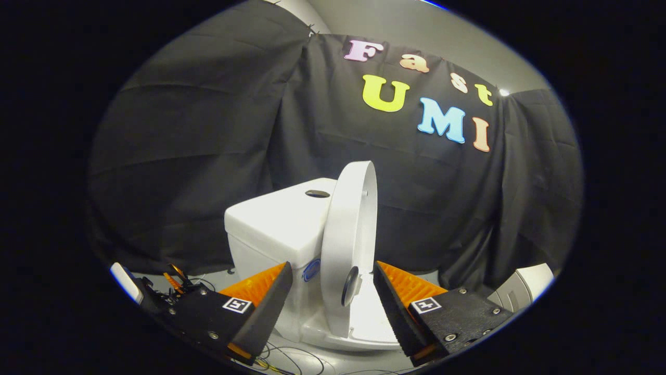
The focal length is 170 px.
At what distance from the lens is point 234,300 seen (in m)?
0.065

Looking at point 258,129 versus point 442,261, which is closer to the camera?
point 258,129

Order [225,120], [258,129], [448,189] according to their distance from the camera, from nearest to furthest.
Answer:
[225,120] < [258,129] < [448,189]

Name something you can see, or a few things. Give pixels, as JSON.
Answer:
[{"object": "cistern", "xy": [279, 221]}, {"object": "toilet lid", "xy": [346, 234]}, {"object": "dark bumper", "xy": [351, 285]}]

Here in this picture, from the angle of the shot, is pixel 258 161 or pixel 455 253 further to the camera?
pixel 455 253

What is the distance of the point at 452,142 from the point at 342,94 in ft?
2.724

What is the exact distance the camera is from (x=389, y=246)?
100.7 centimetres

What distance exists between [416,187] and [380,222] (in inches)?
13.02

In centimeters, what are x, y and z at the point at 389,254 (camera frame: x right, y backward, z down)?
(33.8, -101.4, 44.6)

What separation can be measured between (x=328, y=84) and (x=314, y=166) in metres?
0.682

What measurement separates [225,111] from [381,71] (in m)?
1.114

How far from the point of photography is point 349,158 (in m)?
0.990

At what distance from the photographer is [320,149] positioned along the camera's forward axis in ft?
3.252

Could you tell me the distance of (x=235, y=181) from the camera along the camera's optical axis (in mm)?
769

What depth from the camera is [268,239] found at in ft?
0.511

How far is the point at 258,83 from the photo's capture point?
706 mm

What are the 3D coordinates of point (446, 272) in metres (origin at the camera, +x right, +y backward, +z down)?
(0.795, -0.936, 0.654)

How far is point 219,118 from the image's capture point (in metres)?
0.608
